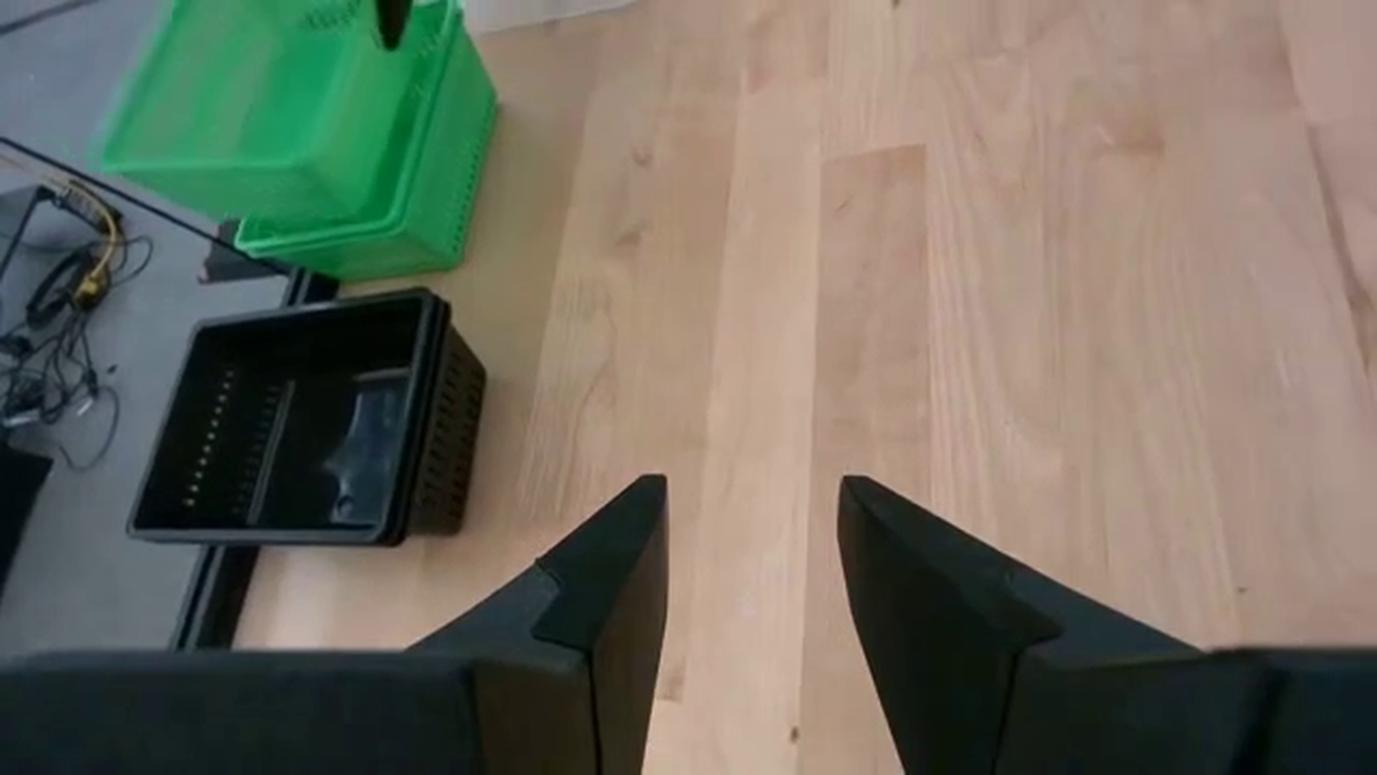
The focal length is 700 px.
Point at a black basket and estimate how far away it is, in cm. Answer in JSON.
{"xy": [317, 440], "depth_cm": 37.5}
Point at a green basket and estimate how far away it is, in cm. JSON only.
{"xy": [254, 115], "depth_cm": 39.6}
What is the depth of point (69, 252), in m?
2.209
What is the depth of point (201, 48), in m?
0.377
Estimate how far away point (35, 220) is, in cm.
231.4
